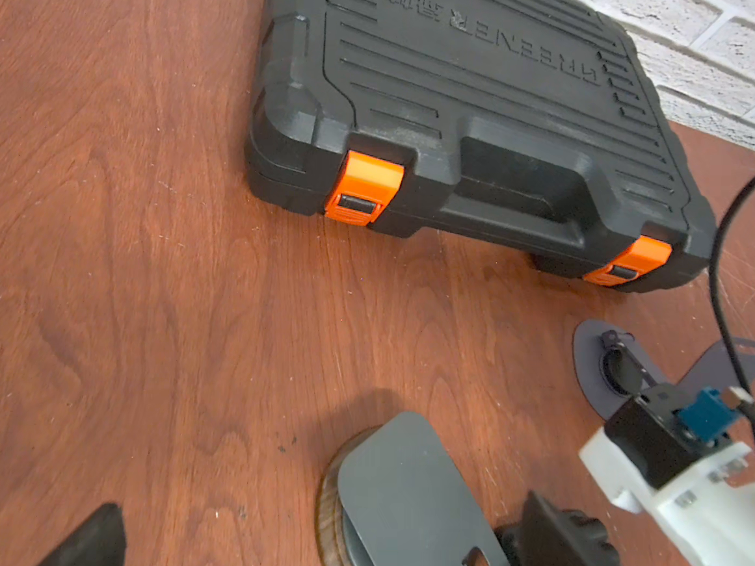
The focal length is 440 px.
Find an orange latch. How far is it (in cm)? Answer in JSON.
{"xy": [367, 184], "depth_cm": 26.9}
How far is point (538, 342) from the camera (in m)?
0.33
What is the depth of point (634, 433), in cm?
21.0
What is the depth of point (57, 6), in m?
0.32
